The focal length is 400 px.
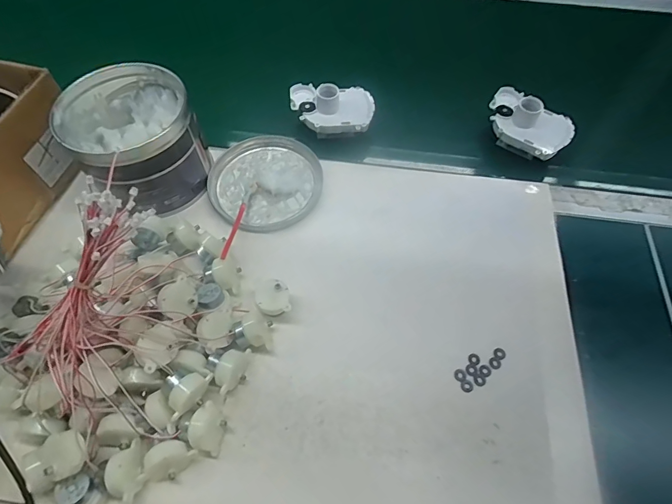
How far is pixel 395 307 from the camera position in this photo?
39.7 centimetres

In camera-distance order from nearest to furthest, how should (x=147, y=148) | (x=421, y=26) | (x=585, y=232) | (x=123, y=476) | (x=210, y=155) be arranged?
(x=123, y=476) < (x=147, y=148) < (x=585, y=232) < (x=210, y=155) < (x=421, y=26)

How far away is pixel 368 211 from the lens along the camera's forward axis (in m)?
0.450

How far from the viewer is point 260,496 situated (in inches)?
12.31

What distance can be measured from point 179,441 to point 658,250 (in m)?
0.512

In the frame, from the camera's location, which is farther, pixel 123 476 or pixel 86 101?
pixel 86 101

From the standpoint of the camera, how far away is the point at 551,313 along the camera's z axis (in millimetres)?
388

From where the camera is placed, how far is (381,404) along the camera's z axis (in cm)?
34.8

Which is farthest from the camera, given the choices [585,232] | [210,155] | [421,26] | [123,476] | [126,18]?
[126,18]

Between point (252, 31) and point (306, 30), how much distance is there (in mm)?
206

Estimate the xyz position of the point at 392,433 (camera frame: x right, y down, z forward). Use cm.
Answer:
(4.7, 15.3, 33.6)

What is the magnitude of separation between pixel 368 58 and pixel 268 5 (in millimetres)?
362

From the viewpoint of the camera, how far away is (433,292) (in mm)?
405

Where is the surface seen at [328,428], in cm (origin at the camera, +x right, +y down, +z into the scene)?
(-0.7, 14.9, 33.8)

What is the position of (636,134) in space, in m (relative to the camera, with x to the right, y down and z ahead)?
(0.301, -0.118, 0.400)

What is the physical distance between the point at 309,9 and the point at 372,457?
126.8 cm

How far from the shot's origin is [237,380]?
34.9 cm

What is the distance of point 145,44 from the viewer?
4.713ft

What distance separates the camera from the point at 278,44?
4.395ft

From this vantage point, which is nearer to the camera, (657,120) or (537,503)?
(537,503)

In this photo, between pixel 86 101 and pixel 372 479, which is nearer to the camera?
pixel 372 479

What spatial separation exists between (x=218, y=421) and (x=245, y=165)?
287 mm

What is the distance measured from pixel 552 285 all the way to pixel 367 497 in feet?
0.873
